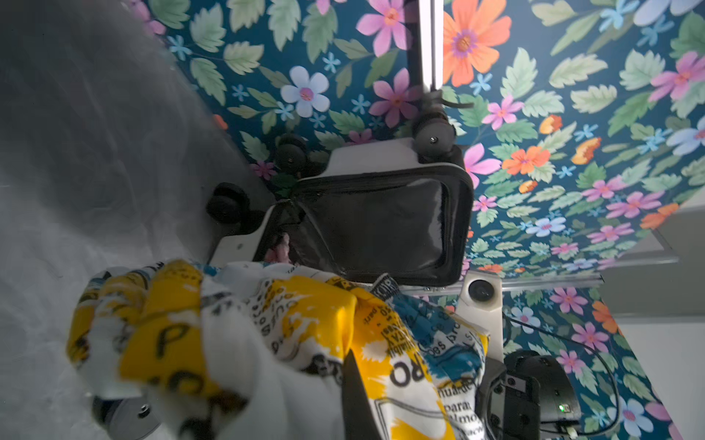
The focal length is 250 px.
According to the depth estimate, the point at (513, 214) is 65.6 cm from the camera.
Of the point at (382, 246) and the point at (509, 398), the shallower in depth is the point at (509, 398).
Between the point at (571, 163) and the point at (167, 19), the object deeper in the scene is the point at (571, 163).
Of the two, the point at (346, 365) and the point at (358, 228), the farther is the point at (358, 228).
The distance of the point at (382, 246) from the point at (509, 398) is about 38.3 cm.
